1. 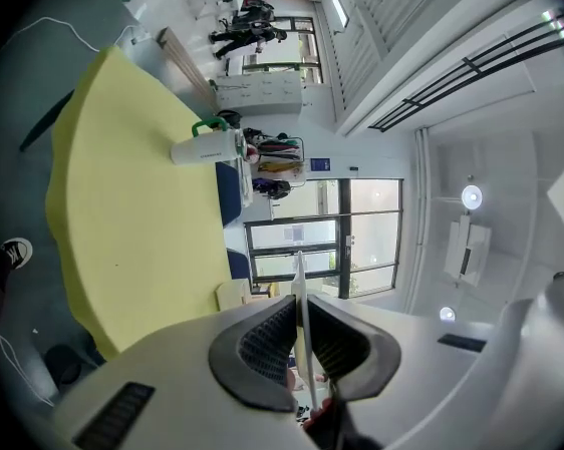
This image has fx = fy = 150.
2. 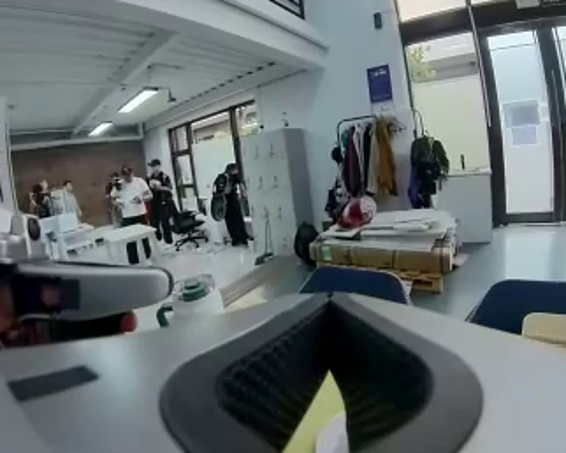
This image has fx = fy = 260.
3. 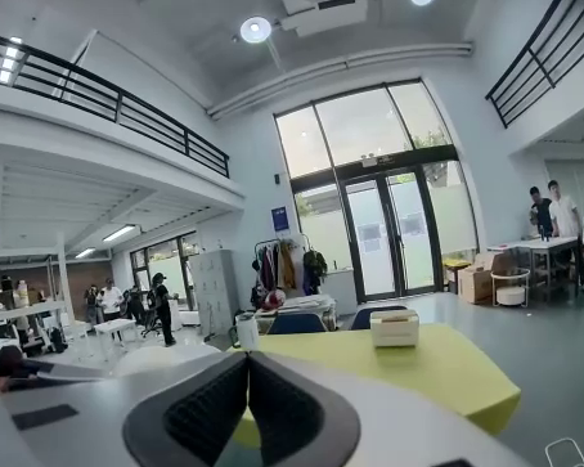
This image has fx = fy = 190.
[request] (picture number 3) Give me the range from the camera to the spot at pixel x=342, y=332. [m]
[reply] 1.03 m
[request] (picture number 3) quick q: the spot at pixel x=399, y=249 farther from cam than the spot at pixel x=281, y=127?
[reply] no
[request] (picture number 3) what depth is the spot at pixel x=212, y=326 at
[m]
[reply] 3.68 m
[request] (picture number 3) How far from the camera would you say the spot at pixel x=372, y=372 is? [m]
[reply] 0.62 m
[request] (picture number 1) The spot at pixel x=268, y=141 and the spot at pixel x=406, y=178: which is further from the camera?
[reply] the spot at pixel x=406, y=178
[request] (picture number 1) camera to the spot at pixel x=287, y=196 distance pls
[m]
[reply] 3.67 m
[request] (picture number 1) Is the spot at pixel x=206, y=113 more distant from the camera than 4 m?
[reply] no
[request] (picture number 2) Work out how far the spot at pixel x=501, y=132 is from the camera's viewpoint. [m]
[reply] 2.29 m
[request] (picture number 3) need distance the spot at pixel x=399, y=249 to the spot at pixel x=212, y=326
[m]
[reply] 4.17 m
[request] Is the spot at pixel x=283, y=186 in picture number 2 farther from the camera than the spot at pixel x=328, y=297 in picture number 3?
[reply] yes
